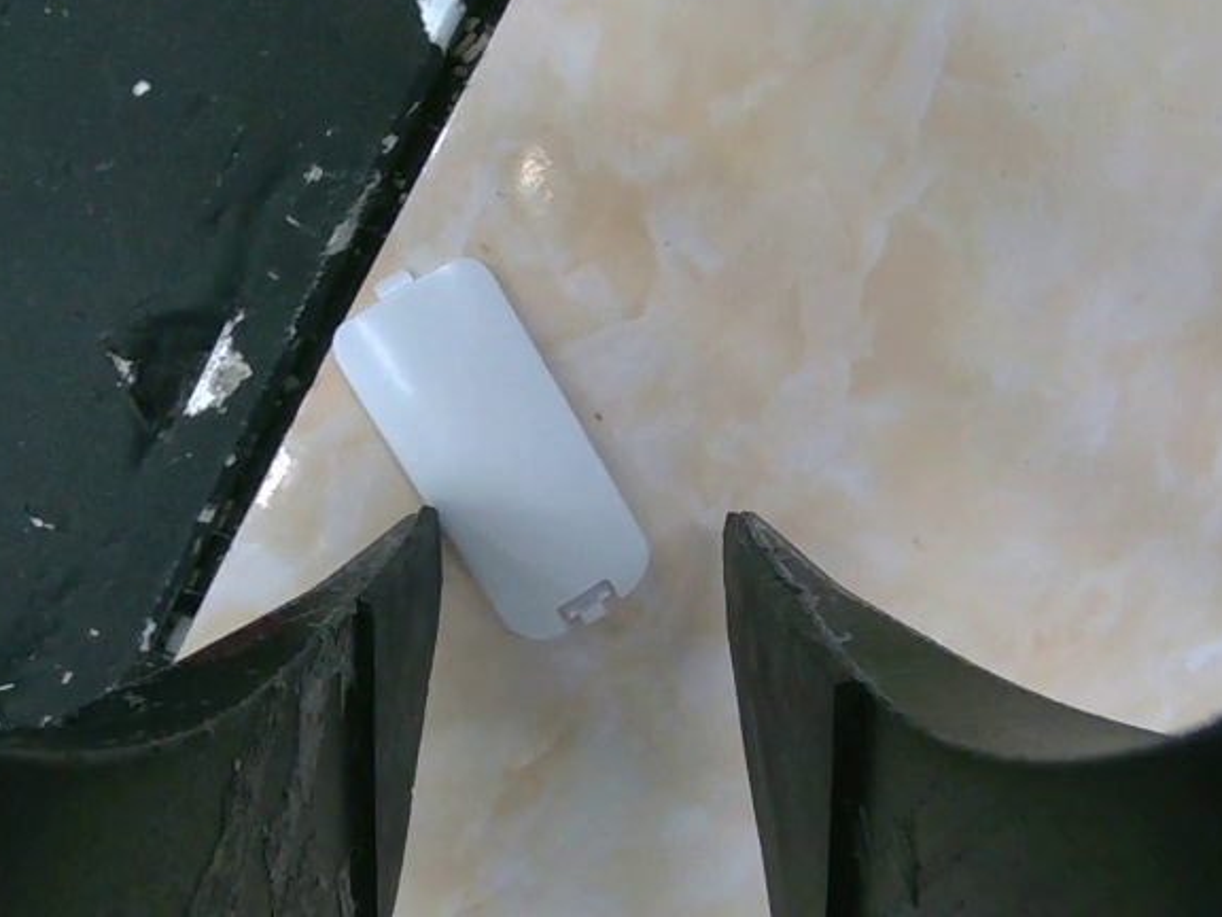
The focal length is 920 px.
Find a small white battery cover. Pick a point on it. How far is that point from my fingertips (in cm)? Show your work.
Where the fingertips would meet: at (580, 540), depth ~ 14.9 cm
Small white battery cover: at (438, 359), depth ~ 14.4 cm
Forward = object depth - fingertip depth = 14.4 - 14.9 = -0.5 cm
Right of the fingertips ~ -2.2 cm
Down from the fingertips ~ -2.9 cm
Distance = sqrt(forward**2 + right**2 + down**2) = sqrt((-0.5)**2 + (-2.2)**2 + (-2.9)**2) = 3.7 cm
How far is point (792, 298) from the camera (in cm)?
15.3
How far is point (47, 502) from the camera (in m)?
0.137
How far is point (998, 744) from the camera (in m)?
0.064
